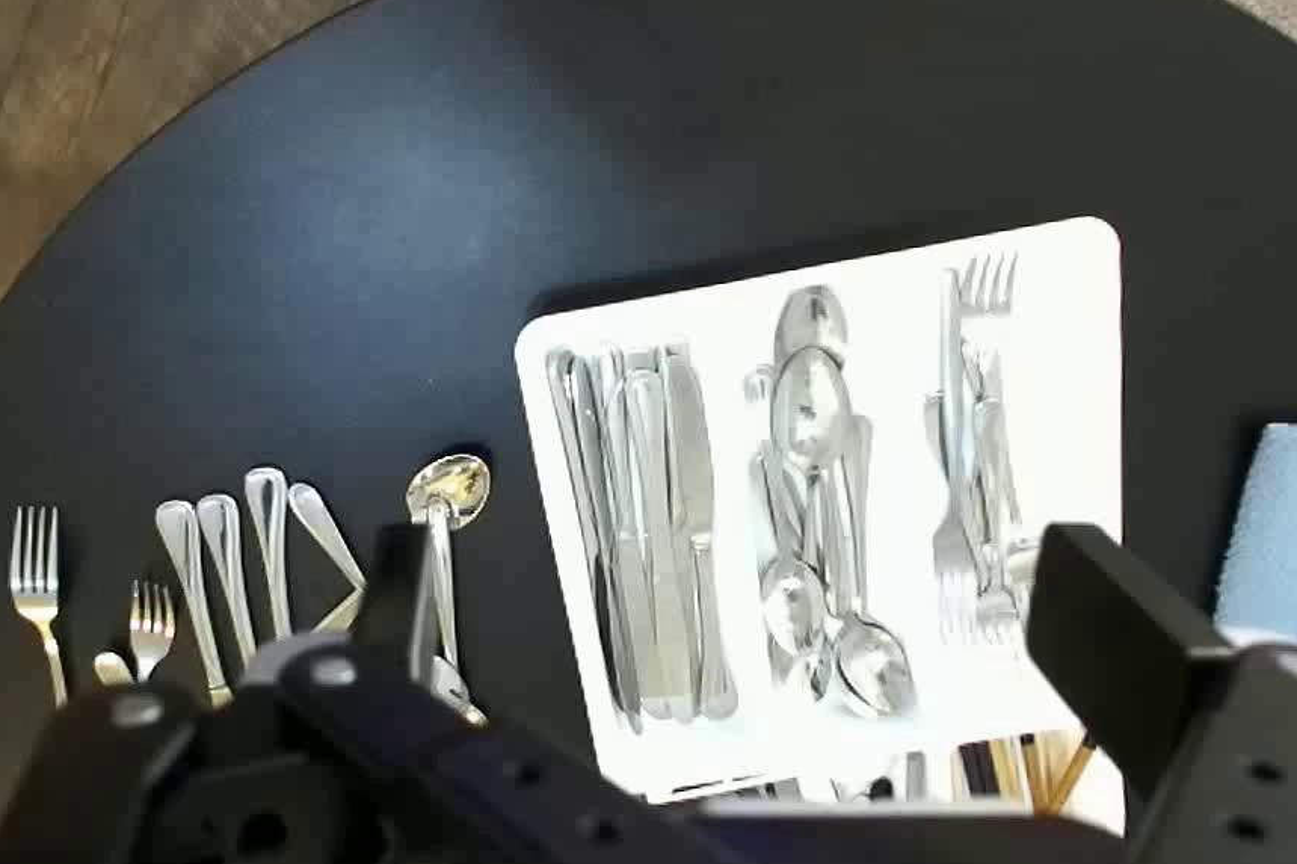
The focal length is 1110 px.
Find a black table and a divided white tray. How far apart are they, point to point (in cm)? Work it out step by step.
Black table: pixel (287, 299), depth ≈ 57.9 cm
Divided white tray: pixel (1056, 372), depth ≈ 57.6 cm
Offset in the image plane ≈ 40.2 cm
Depth offset = 57.9 - 57.6 = 0.3 cm
Distance = √(offset in the image plane² + depth offset²) = √(40.2² + 0.3²) = 40.2 cm
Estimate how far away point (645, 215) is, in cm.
56.3
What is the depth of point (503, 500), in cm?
61.5
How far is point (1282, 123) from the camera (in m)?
0.540
